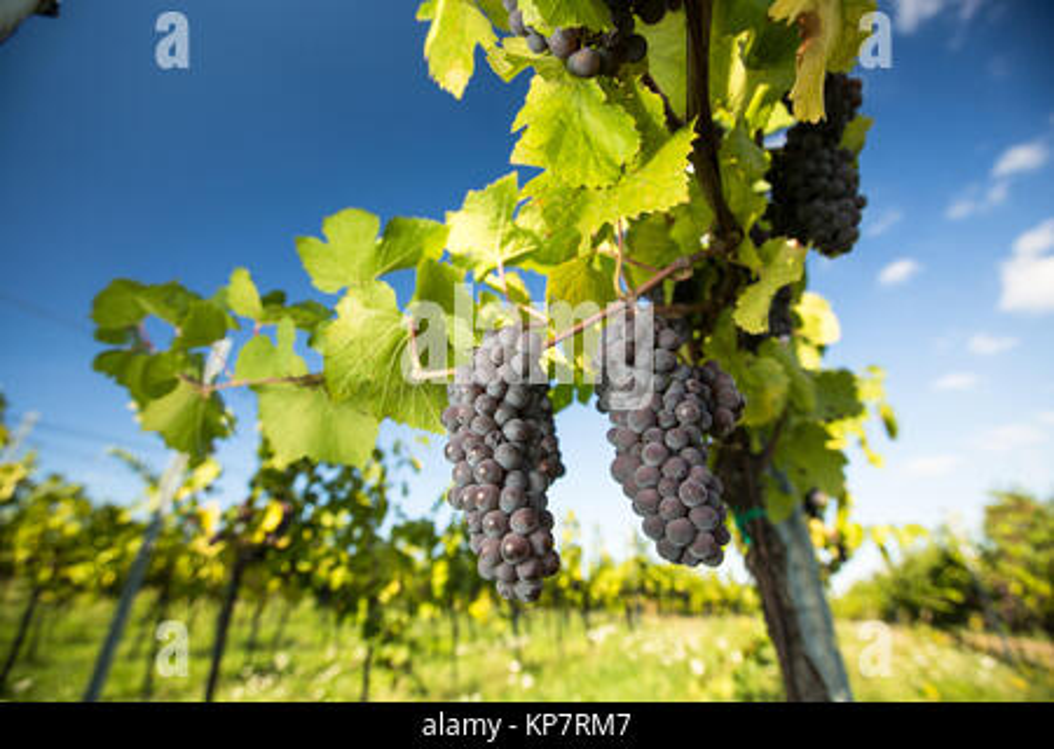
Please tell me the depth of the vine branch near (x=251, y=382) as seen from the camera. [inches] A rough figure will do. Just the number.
18

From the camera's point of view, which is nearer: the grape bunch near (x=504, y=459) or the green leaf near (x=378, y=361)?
grape bunch

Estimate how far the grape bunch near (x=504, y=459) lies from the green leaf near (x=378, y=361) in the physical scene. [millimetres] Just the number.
126

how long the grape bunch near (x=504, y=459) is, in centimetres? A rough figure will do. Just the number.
13

